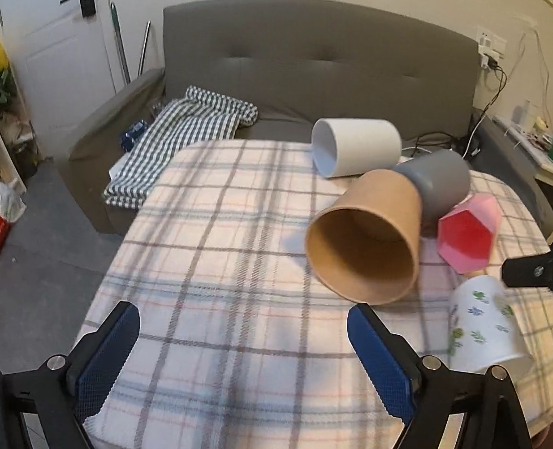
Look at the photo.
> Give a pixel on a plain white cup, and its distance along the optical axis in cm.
[356, 147], 30.2 centimeters
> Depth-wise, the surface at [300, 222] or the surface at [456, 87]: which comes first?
surface at [300, 222]
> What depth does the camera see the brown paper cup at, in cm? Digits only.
26.7
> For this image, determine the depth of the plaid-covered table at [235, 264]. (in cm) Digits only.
24.1
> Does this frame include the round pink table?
nope
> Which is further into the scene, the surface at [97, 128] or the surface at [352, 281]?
surface at [97, 128]
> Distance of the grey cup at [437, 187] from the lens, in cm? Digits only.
24.7
